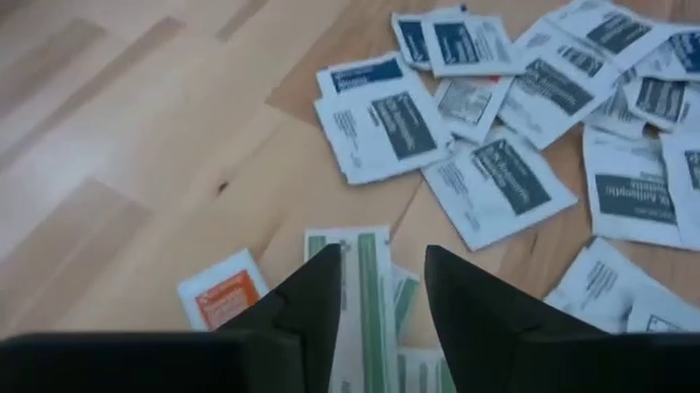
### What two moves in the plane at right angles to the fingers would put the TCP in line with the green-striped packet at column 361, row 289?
Just 6 mm left and 28 mm down.

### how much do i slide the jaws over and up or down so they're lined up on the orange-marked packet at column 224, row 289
Just 60 mm left and 27 mm down.

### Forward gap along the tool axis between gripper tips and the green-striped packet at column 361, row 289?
Approx. 22 mm.

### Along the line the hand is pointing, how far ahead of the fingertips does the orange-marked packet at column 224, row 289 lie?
22 mm forward.

